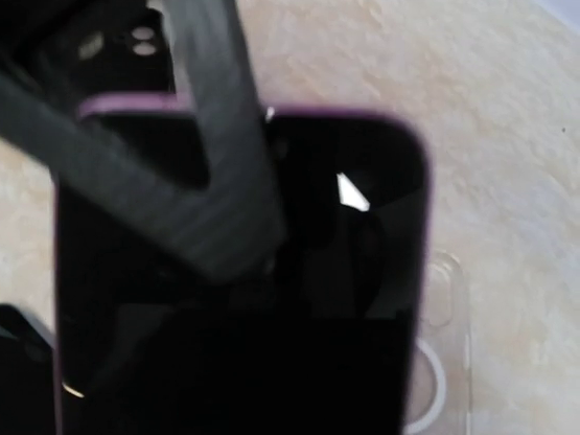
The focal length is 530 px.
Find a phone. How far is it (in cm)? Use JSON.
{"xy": [288, 359], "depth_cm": 9.5}
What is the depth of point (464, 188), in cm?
33.0
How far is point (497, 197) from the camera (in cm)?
33.1
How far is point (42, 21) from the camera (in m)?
0.096
